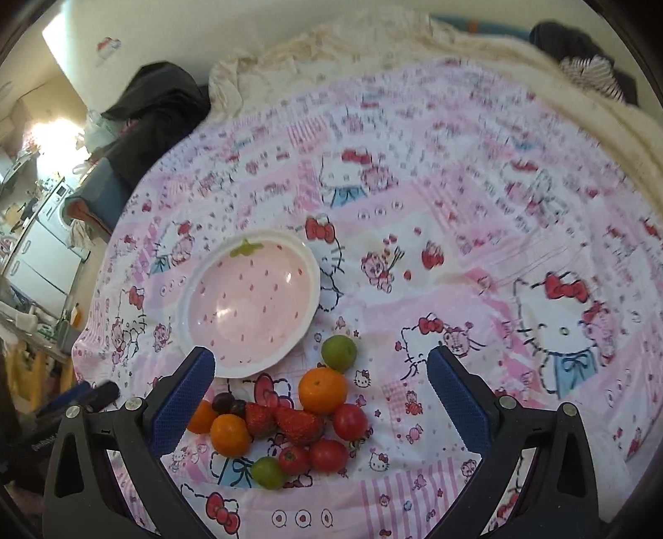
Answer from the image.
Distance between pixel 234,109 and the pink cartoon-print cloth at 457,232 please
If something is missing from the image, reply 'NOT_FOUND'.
98.4 centimetres
